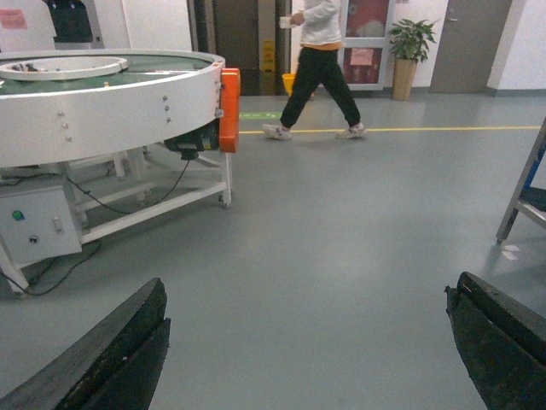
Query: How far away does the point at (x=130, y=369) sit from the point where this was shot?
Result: 3.1 in
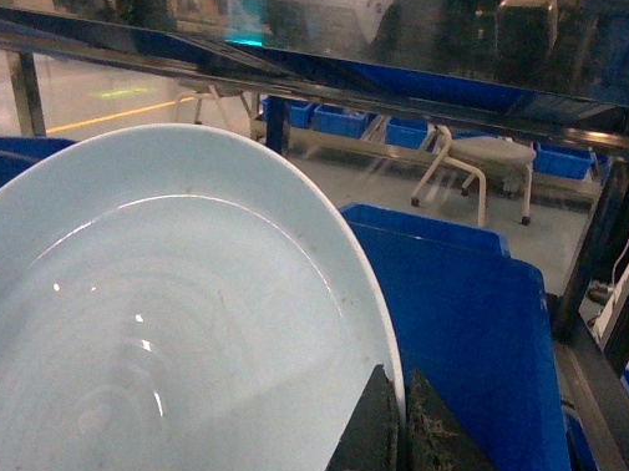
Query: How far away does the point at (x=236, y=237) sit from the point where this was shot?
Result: 5.6 in
